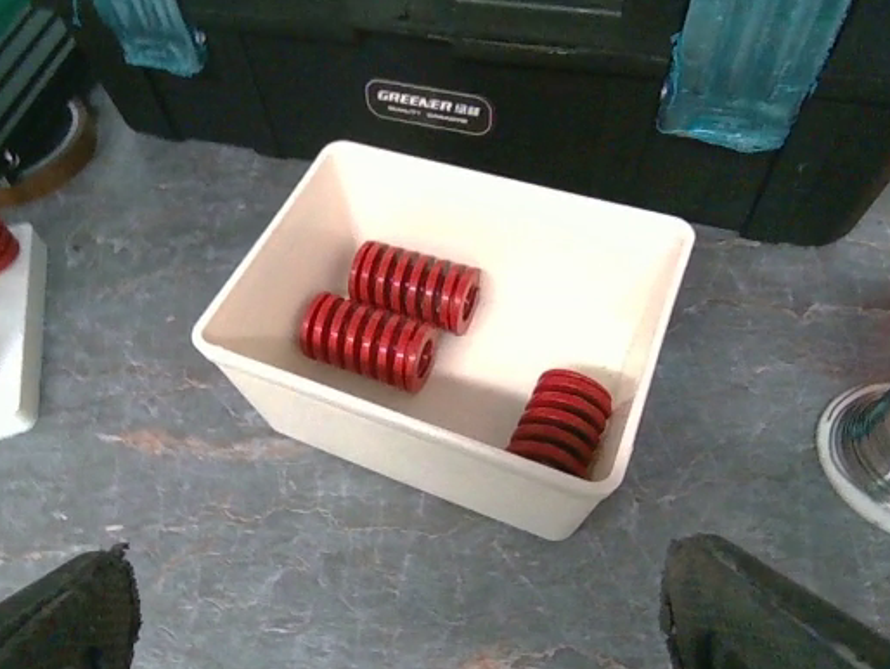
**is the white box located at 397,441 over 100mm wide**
Yes

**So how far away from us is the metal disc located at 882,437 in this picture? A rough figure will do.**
Looks like 23cm.

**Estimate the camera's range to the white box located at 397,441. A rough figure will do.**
22cm.

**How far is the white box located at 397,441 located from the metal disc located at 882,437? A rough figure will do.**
Estimated: 17cm.

